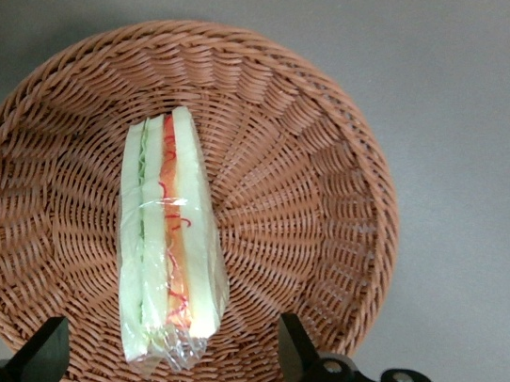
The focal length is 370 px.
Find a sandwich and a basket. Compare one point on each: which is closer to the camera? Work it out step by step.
Sandwich: pixel (170, 239), depth ~ 19.7 cm
Basket: pixel (300, 183), depth ~ 27.9 cm
Comparison: 19.7 < 27.9
Closer: sandwich
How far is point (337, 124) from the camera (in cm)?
23.3
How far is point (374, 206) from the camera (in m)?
0.242
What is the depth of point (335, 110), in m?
0.225
